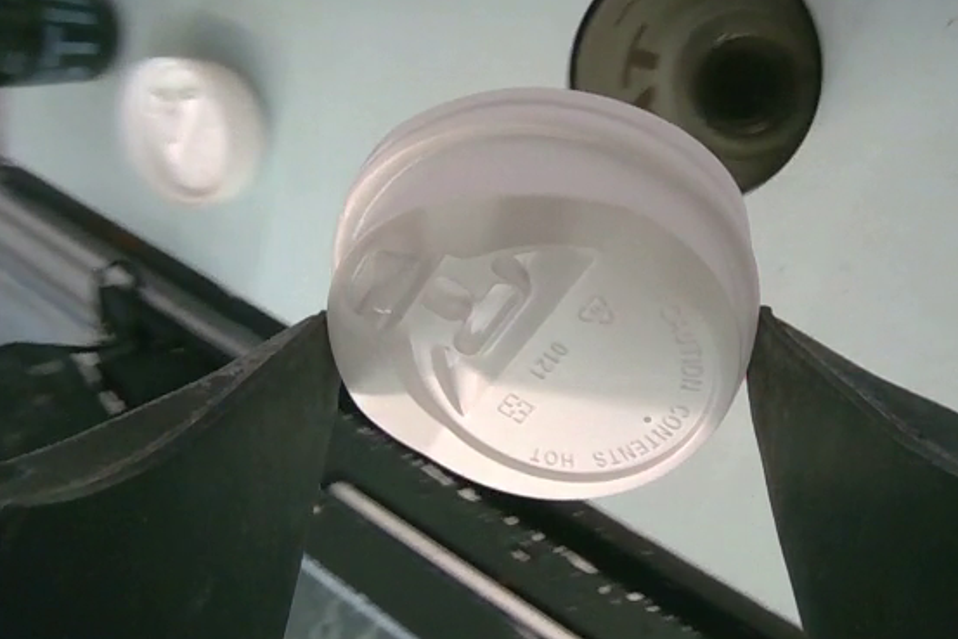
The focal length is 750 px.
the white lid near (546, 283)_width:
3.1 in.
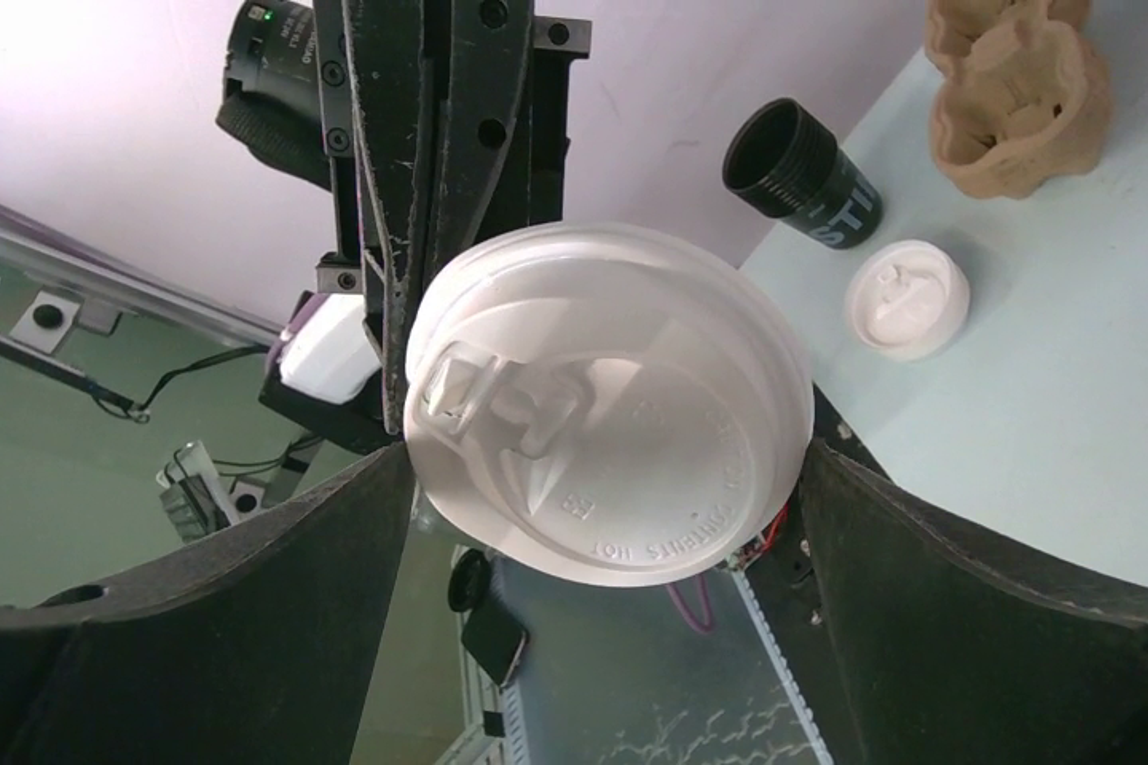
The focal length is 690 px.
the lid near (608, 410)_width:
3.1 in.
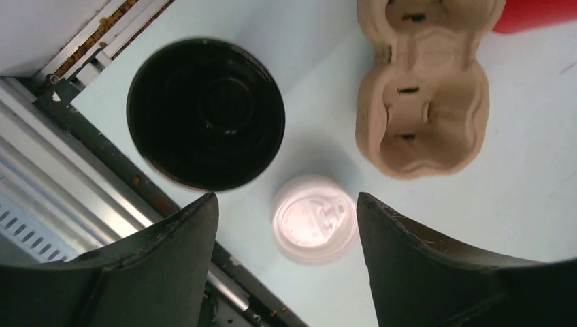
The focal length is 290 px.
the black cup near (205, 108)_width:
3.5 in.
